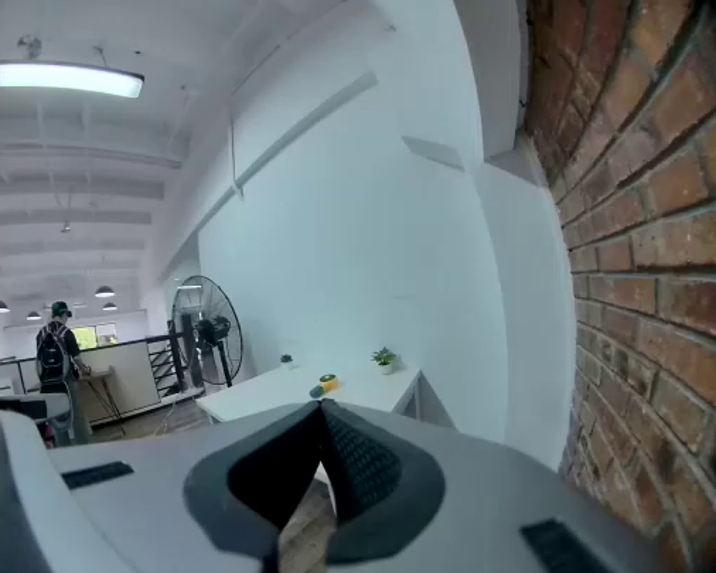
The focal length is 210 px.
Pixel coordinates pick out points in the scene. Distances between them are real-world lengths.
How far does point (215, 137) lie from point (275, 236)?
4.755 ft

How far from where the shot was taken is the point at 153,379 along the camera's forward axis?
72.33 inches

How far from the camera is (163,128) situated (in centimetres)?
154.0

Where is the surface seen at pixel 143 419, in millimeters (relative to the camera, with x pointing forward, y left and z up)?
(1502, 2488, -1591)

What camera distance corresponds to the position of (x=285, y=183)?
3.723 ft

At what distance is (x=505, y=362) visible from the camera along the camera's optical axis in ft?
2.11

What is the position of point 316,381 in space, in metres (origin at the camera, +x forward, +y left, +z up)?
(0.841, 0.169, -0.402)

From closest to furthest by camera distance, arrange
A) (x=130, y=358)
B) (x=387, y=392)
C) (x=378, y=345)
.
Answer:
(x=387, y=392)
(x=378, y=345)
(x=130, y=358)

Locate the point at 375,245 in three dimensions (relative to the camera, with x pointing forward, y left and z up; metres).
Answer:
(0.877, -0.074, 0.168)

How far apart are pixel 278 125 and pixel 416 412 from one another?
1.67 m

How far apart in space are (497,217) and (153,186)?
433.2 centimetres

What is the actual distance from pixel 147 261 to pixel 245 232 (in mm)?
4378

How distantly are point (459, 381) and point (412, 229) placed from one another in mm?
584

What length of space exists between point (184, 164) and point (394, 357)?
3209 mm

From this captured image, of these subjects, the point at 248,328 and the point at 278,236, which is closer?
the point at 278,236

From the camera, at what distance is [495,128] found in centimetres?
41.2

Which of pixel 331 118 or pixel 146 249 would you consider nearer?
pixel 331 118

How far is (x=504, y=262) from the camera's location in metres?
0.54

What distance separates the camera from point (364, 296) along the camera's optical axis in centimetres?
91.5

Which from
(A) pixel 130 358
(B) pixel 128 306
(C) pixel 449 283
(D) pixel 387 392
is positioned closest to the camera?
(D) pixel 387 392

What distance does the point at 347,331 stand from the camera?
0.97 m

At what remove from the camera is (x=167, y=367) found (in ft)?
8.79
